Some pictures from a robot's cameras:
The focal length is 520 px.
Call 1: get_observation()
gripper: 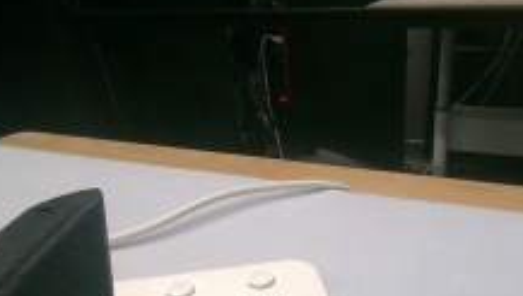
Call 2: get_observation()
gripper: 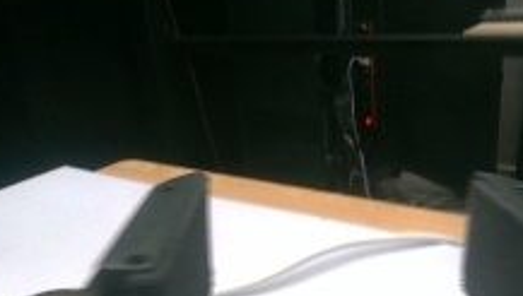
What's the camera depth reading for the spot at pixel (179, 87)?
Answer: 1.61 metres
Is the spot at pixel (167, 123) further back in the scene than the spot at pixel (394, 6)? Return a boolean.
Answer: false
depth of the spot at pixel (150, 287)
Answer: 0.07 metres
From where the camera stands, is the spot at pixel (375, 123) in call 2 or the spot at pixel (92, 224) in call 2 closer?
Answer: the spot at pixel (92, 224) in call 2
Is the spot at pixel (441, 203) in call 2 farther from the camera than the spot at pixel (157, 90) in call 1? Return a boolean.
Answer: true
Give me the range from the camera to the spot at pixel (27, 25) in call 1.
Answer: 1.36 metres
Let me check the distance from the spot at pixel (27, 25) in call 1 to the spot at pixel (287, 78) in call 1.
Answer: 1.17 metres
